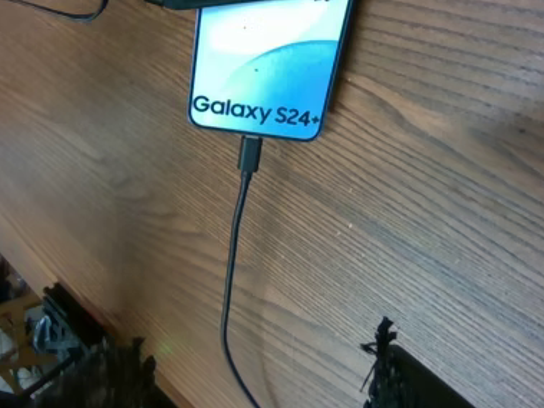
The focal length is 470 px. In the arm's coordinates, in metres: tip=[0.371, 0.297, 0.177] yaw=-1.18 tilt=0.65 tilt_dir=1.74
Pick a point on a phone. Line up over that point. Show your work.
Phone: at (269, 42)
Going straight down, the gripper lands at: (476, 181)
Offset right in the image ≈ -0.107 m
Offset up in the image ≈ 0.068 m
Image right, in the arm's axes = (cos(yaw), sin(yaw)) = (cos(-1.18), sin(-1.18)) = (0.381, -0.925)
Image up, in the arm's axes = (-sin(yaw), cos(yaw)) = (0.925, 0.381)
Move = offset right × image right + offset up × image up = -0.107 × (0.381, -0.925) + 0.068 × (0.925, 0.381) = (0.022, 0.125) m
Target = tip + move = (0.371, 0.297) + (0.022, 0.125) = (0.393, 0.422) m
Distance to move = √(0.022² + 0.125²) = 0.127 m
Lined up already (within 0.02 m)? 0.127 ≥ 0.02, so no
